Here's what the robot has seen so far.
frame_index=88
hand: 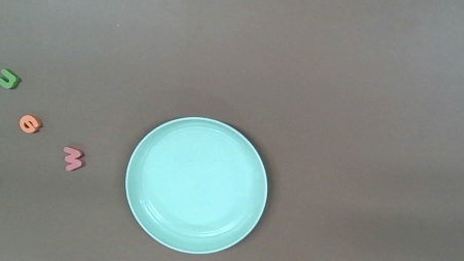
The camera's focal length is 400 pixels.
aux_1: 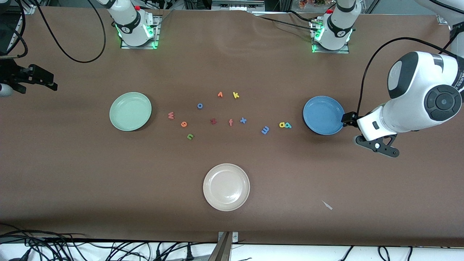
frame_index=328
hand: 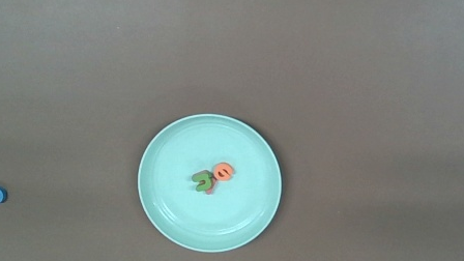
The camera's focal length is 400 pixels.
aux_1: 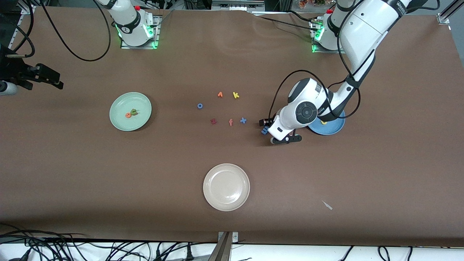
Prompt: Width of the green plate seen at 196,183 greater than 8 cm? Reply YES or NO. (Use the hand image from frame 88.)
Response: YES

